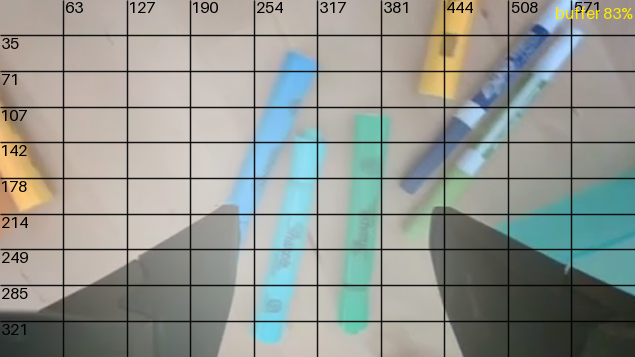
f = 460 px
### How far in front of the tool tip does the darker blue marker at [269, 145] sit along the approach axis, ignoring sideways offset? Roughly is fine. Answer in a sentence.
Counting only the direction the gripper points, the darker blue marker at [269, 145] is ahead of the jaw tips by 125 mm.

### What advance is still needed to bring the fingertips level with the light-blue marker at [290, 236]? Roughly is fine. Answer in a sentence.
The approach depth from the fingertips to the light-blue marker at [290, 236] is about 114 mm.

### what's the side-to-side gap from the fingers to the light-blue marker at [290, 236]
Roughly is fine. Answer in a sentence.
In the left-right direction, the light-blue marker at [290, 236] is displaced from the claw by 9 mm left.

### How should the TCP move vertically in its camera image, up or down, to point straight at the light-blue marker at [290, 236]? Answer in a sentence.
In the wrist camera frame, the gripper points at the light-blue marker at [290, 236] by going down.

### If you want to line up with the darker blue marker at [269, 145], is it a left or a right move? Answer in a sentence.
With respect to the fingers, the darker blue marker at [269, 145] is located on the left.

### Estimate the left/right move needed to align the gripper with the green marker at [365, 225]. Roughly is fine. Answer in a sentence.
The left/right displacement of the green marker at [365, 225] relative to the tool tip is 30 mm right.

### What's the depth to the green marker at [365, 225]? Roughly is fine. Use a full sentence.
The camera's distance to the green marker at [365, 225] comes out to 238 mm.

